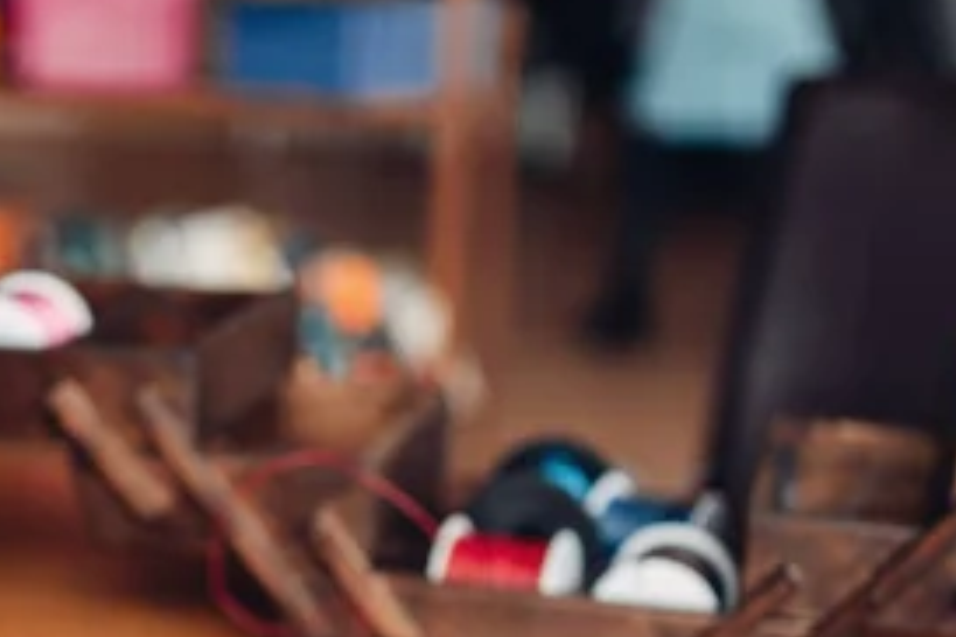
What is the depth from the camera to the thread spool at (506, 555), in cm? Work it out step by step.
Opposite edges: (432, 546), (586, 564)
True span across the view ≈ 9.1 cm
Apparent span = √((586 − 432)² + (564 − 546)²) = 155 px
Focal length ≈ 2190 px
Depth = focal length × true span / apparent span = 2190 × 9.1 / 155 = 128.6 cm
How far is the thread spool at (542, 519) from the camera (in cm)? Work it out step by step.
Opposite edges: (474, 493), (608, 556)
True span across the view ≈ 9.0 cm
Apparent span = √((608 − 474)² + (556 − 493)²) = 148 px
Depth = focal length × true span / apparent span = 2190 × 9.0 / 148 = 133.2 cm
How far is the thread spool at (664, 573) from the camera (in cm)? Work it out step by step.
Opposite edges: (595, 582), (737, 595)
True span across the view ≈ 8.3 cm
Apparent span = √((737 − 595)² + (595 − 582)²) = 143 px
Depth = focal length × true span / apparent span = 2190 × 8.3 / 143 = 127.1 cm
